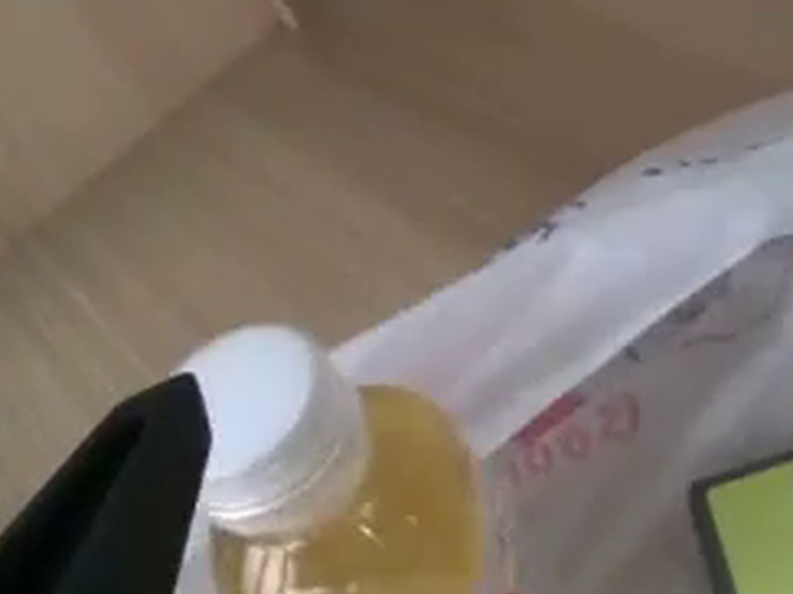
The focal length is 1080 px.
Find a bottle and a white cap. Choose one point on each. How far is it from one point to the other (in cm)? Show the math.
Bottle: at (373, 592), depth ≈ 23.6 cm
White cap: at (279, 393), depth ≈ 22.0 cm
Difference in the image plane ≈ 4.6 cm
Depth difference = 23.6 − 22.0 = 1.6 cm
Distance = √(difference in the image plane² + depth difference²) = √(4.6² + 1.6²) = 4.9 cm
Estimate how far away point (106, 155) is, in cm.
59.5
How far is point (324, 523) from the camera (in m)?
0.228
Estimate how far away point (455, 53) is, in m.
0.553
